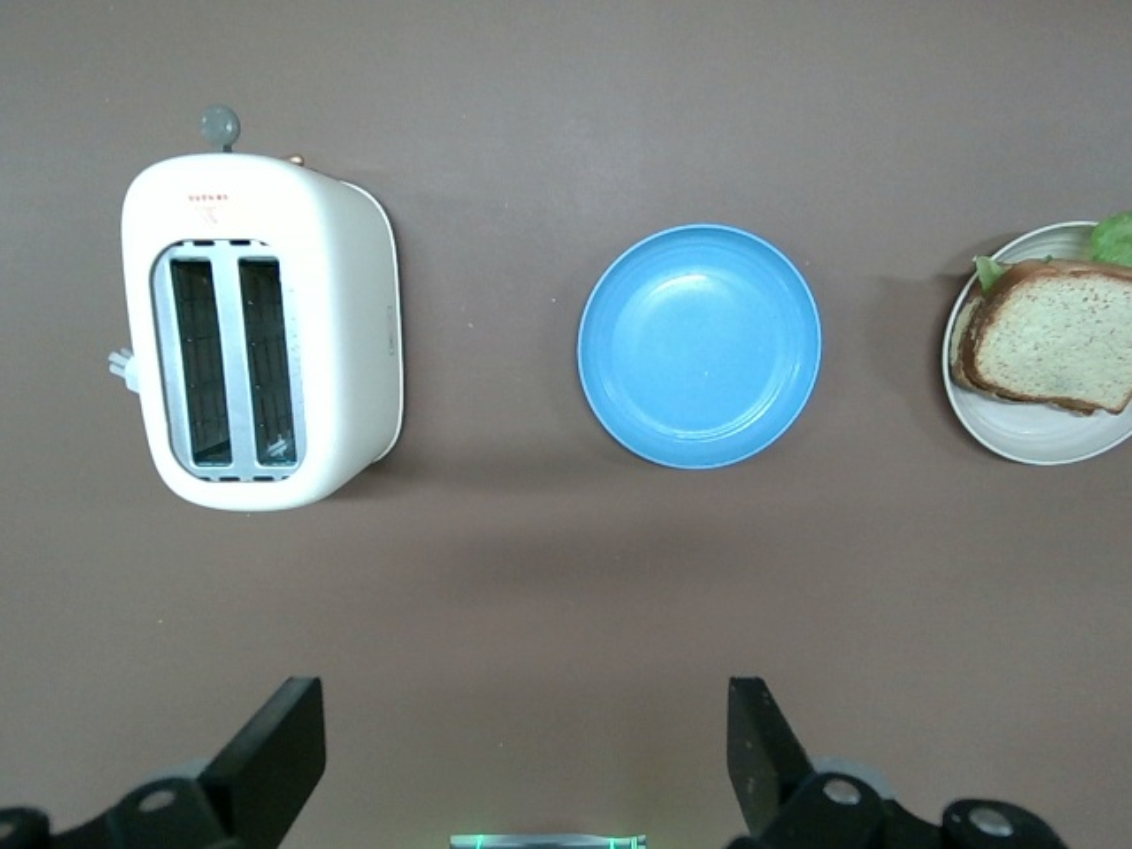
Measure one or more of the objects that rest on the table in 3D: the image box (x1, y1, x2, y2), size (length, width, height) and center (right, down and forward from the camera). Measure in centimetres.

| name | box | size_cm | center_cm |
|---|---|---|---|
| white toaster | [111, 152, 403, 511] | [22.1, 21.9, 16.5] | [-21.1, -7.5, 50.0] |
| blue plate | [578, 225, 821, 469] | [19.5, 19.5, 1.8] | [11.0, -6.3, 57.3] |

